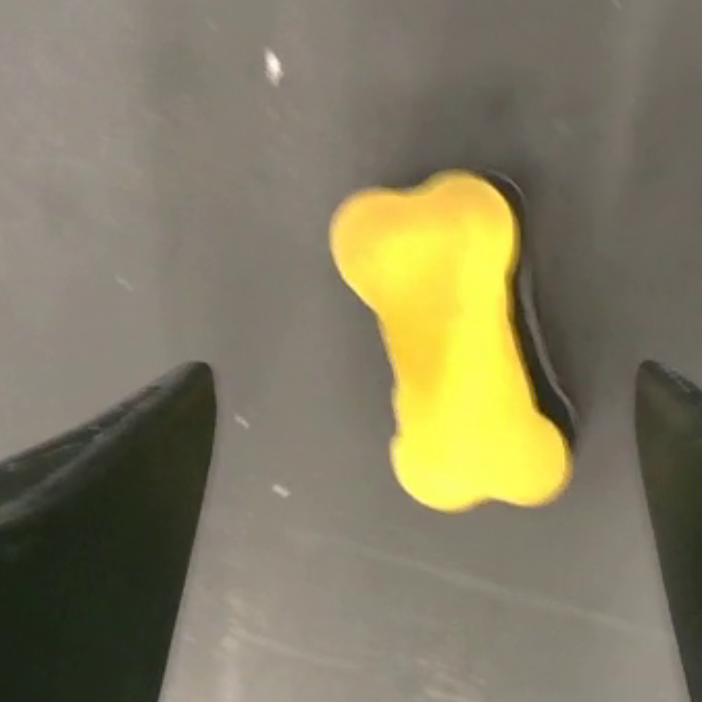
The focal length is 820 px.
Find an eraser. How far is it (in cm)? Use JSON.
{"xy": [442, 328], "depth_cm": 16.6}
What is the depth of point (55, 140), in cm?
20.2
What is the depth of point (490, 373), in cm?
16.7
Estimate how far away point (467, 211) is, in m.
0.161
